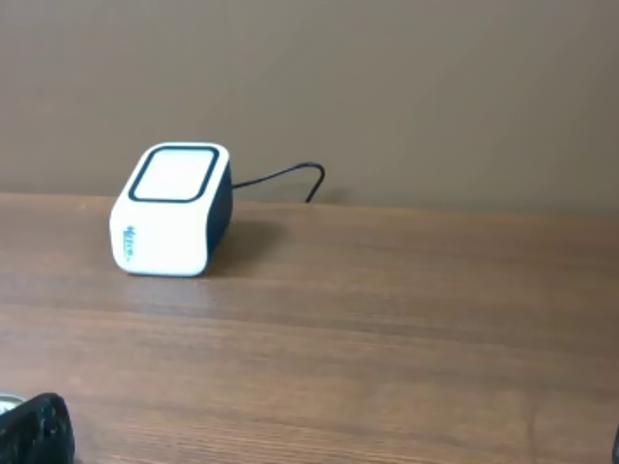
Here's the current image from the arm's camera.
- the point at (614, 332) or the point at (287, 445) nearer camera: The point at (287, 445).
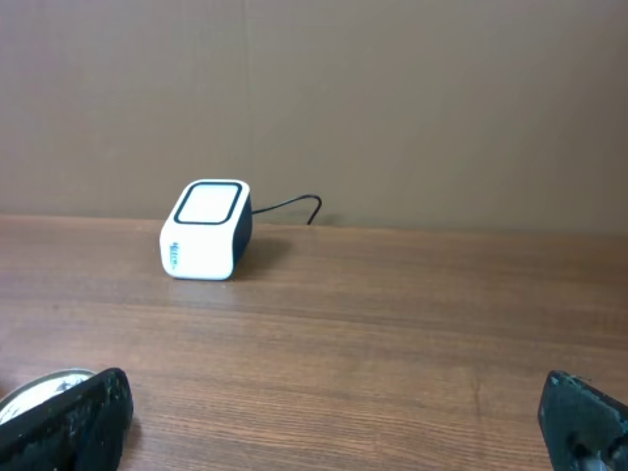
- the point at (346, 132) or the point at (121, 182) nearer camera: The point at (346, 132).
